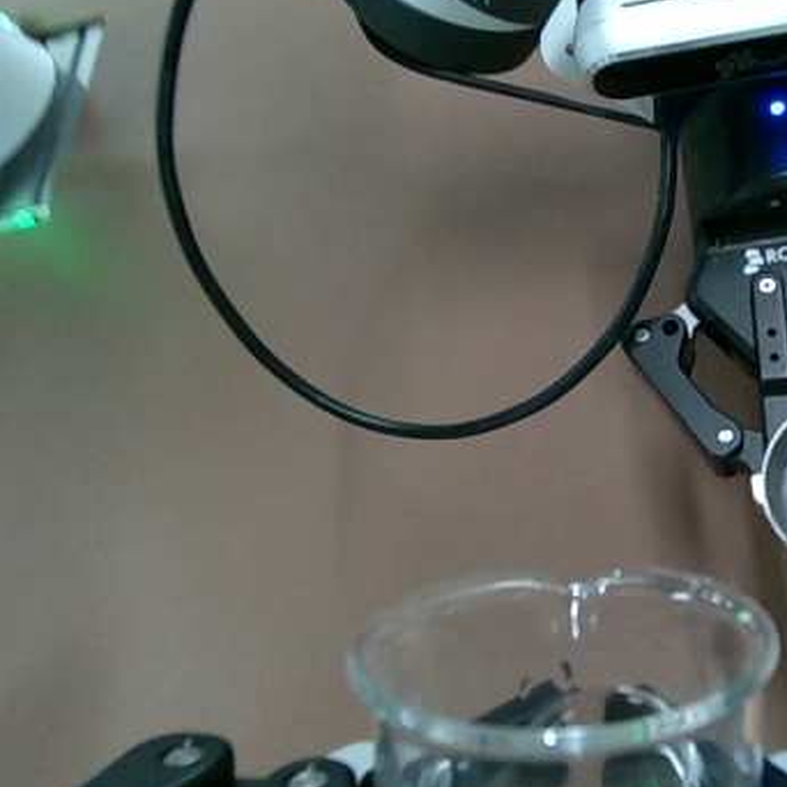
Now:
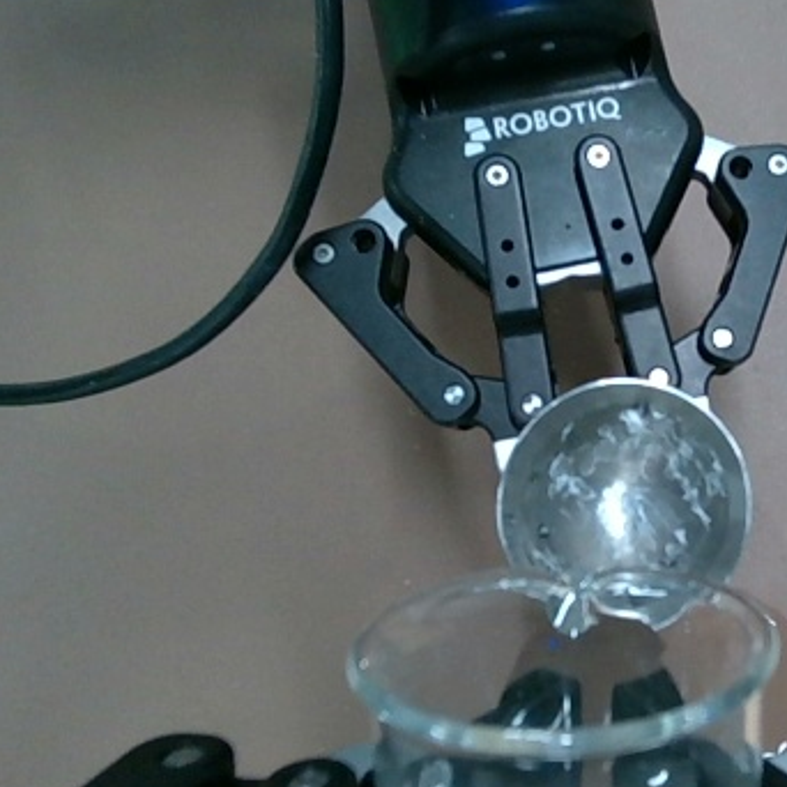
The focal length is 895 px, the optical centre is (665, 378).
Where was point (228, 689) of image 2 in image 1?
out of view
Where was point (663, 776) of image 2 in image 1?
moved
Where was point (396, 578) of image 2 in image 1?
hidden
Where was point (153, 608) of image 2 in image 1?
hidden
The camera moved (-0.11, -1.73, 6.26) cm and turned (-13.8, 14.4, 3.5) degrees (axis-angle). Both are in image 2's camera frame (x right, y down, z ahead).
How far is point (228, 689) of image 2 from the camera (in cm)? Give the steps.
In image 1: out of view, so can't triangulate
Estimated depth: about 33.7 cm
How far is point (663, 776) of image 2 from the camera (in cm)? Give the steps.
In image 1: it moved, so can't triangulate
Estimated depth: about 10.6 cm
